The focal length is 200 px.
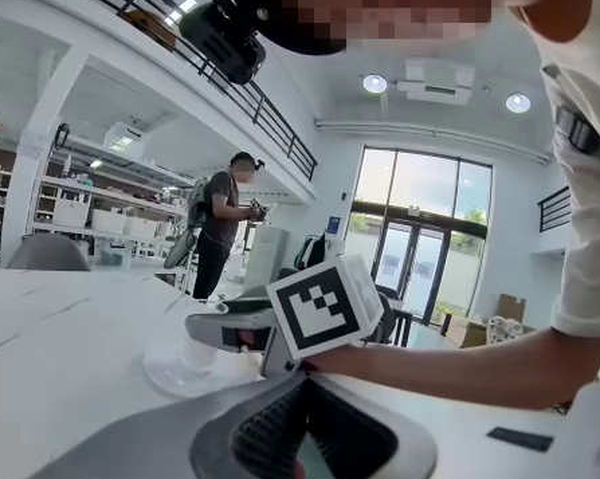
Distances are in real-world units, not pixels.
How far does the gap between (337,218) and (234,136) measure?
10.564 ft

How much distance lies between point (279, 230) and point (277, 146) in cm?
227.3

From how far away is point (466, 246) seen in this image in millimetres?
3980

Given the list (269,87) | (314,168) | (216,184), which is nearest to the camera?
(216,184)

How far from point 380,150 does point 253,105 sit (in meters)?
3.48

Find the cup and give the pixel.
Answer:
(199, 349)

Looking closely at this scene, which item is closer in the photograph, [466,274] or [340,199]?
[466,274]

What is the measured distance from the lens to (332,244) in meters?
5.08

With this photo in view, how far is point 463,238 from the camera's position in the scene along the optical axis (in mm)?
4033

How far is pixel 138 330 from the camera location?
0.891ft

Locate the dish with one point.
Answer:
(173, 369)

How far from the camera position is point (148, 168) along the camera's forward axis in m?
2.06

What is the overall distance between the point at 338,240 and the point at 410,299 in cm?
227.0

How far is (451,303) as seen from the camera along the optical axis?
386.3 centimetres

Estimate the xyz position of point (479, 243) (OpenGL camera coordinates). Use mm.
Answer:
(4208, 48, -3844)

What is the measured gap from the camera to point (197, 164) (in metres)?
4.59

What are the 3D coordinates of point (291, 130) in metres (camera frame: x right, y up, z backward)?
(-0.185, 2.486, -4.446)

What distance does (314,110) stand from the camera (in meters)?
5.11

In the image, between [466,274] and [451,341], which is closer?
[451,341]
